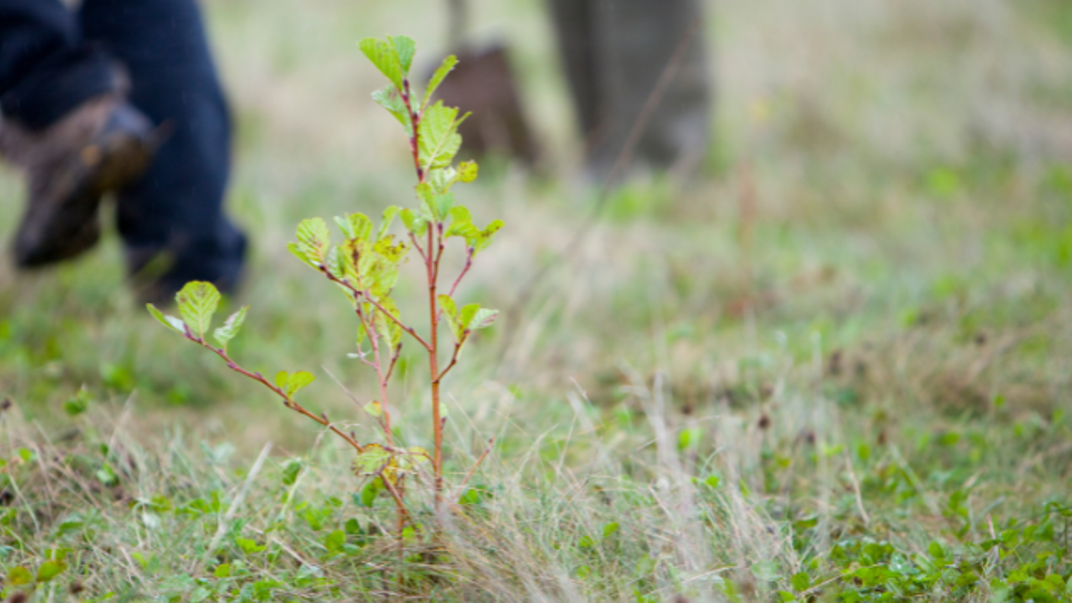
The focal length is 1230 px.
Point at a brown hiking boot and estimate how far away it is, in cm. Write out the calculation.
Position in the image: (74, 175)
Edge pixels: (17, 265), (123, 96)
Size in the image = sqrt((123 - 17)^2 + (265 - 96)^2) = 199 px
Actual size: about 23.4 cm
Depth = focal length * actual size / size in the image = 1230 * 23.4 / 199 = 144.6 cm
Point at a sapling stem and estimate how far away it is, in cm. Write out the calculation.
Position in the image: (376, 283)
Edge pixels: (401, 560), (411, 42)
Size in the image = sqrt((411 - 401)^2 + (560 - 42)^2) = 518 px
Actual size: about 39.7 cm
Depth = focal length * actual size / size in the image = 1230 * 39.7 / 518 = 94.3 cm
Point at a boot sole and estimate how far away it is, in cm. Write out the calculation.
Position in the image: (79, 201)
Edge pixels: (20, 267), (136, 136)
Size in the image = sqrt((136 - 20)^2 + (267 - 136)^2) = 175 px
Actual size: about 20.4 cm
Depth = focal length * actual size / size in the image = 1230 * 20.4 / 175 = 143.4 cm
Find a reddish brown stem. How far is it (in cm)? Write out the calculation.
Position in the image: (434, 352)
Edge pixels: (431, 228), (438, 506)
Size in the image = sqrt((438 - 431)^2 + (506 - 228)^2) = 278 px
Actual size: about 22.3 cm
Depth = focal length * actual size / size in the image = 1230 * 22.3 / 278 = 98.7 cm
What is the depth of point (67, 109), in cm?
146.2
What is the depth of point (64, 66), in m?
1.473
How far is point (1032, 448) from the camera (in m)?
1.235
